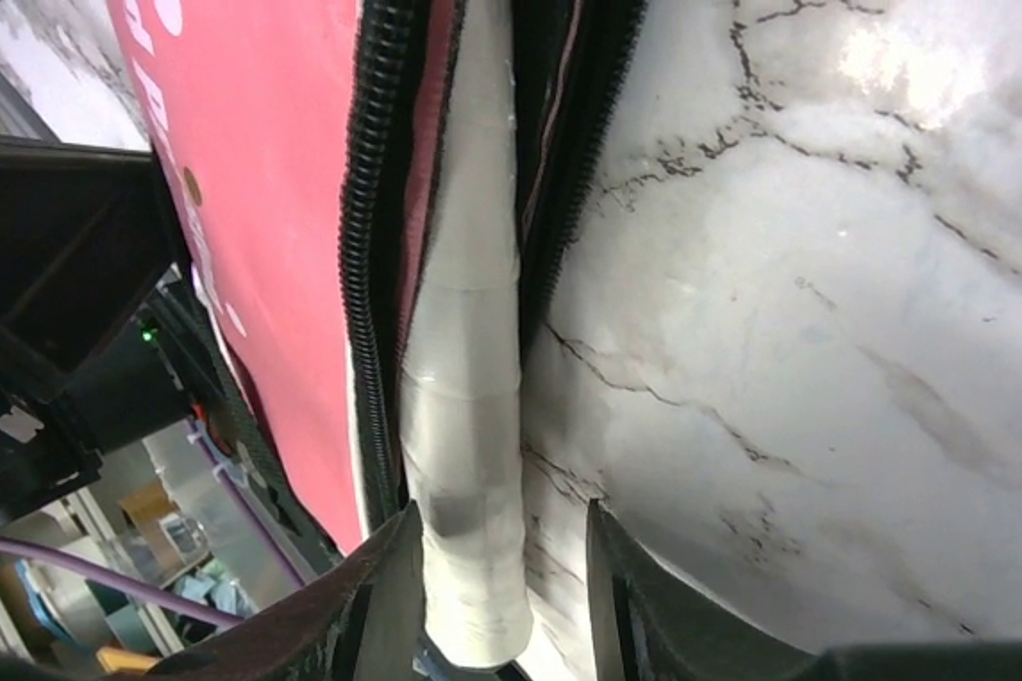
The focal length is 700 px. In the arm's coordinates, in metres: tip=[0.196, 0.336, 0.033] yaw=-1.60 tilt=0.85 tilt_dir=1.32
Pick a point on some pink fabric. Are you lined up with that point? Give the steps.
Pink fabric: pixel (251, 75)
Going straight down, the gripper lands at: (515, 517)
Gap right in the picture ≈ -0.034 m
Gap up in the picture ≈ 0.085 m
Picture right, in the arm's axes = (cos(yaw), sin(yaw)) = (cos(-1.60), sin(-1.60)) = (-0.029, -1.000)
Picture up, in the arm's axes = (-sin(yaw), cos(yaw)) = (1.000, -0.029)
Move = gap right × picture right + gap up × picture up = -0.034 × (-0.029, -1.000) + 0.085 × (1.000, -0.029) = (0.086, 0.032) m
Goal = tip + move = (0.196, 0.336) + (0.086, 0.032) = (0.282, 0.368) m
Length of the move = √(0.086² + 0.032²) = 0.092 m
Lined up (within 0.02 m)? 0.092 ≥ 0.02, so no
